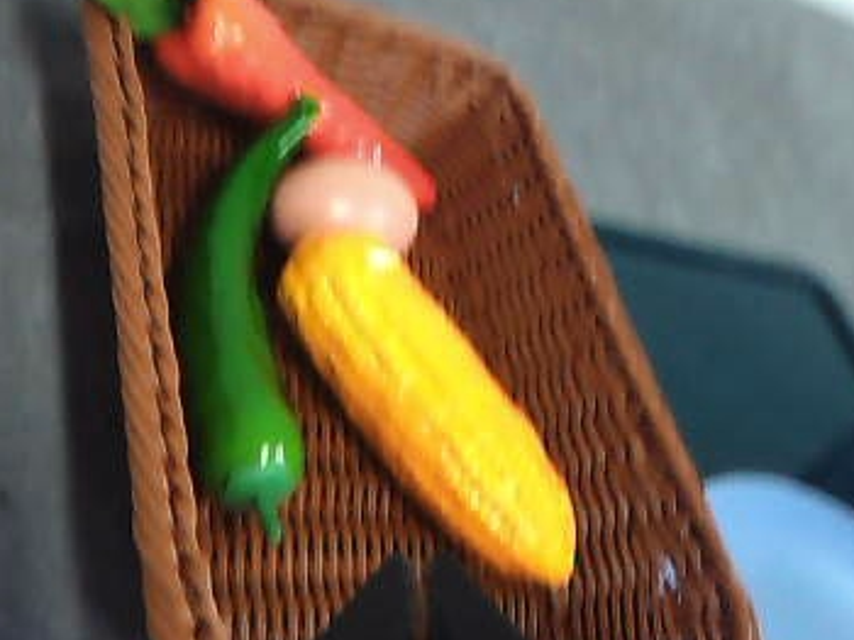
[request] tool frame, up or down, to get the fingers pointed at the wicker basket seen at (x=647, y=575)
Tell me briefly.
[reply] Shift down.
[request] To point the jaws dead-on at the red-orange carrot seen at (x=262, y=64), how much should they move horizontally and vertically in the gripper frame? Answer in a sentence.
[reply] The alignment correction needed for the red-orange carrot seen at (x=262, y=64) in the gripper's own frame is 59 mm to the left and 16 mm up.
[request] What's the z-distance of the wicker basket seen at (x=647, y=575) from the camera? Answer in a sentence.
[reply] The wicker basket seen at (x=647, y=575) is at a depth of 371 mm.
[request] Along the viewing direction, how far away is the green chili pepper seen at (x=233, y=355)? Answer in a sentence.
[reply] The range from the camera to the green chili pepper seen at (x=233, y=355) is 336 mm.
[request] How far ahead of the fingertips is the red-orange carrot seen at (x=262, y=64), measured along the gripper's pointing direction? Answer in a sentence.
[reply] Along the gripper's pointing direction, the red-orange carrot seen at (x=262, y=64) lies ahead of the fingertips by 304 mm.
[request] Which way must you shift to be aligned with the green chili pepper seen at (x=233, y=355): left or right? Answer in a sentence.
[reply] The green chili pepper seen at (x=233, y=355) lies to the gripper's left.
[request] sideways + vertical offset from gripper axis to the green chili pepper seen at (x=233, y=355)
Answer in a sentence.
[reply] The gripper should go 58 mm to the left and 58 mm down.
